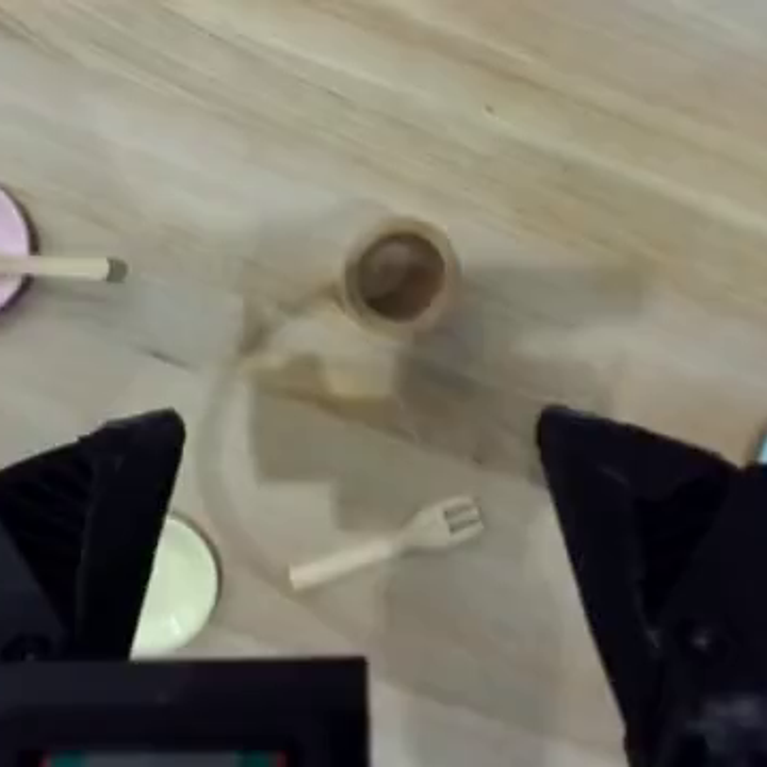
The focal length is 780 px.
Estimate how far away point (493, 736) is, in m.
0.449
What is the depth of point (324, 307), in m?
0.436
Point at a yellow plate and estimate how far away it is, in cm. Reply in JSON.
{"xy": [180, 589], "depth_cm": 43.3}
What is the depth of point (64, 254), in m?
0.428
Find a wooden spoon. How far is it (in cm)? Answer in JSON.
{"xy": [22, 267], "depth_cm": 41.0}
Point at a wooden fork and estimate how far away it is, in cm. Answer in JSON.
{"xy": [388, 550], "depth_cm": 43.8}
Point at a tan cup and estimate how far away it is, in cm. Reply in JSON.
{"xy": [399, 273], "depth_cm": 39.9}
